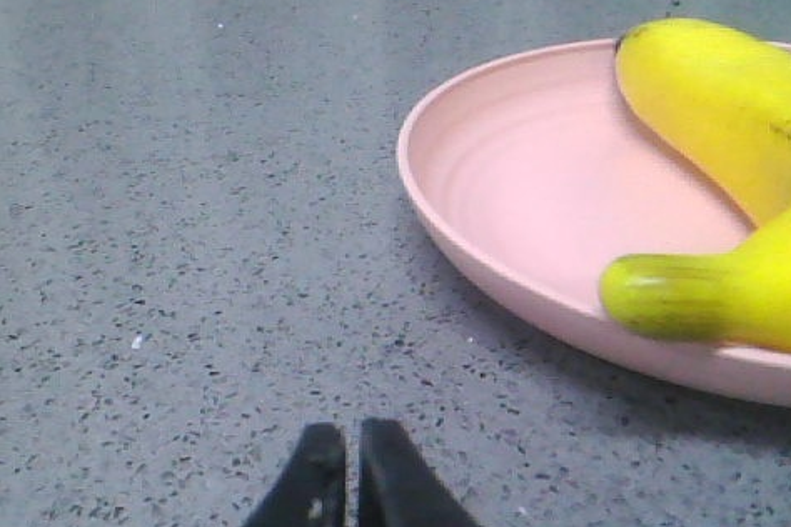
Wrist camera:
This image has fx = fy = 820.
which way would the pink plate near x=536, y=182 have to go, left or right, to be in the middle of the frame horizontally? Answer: left
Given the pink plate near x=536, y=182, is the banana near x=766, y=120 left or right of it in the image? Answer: right
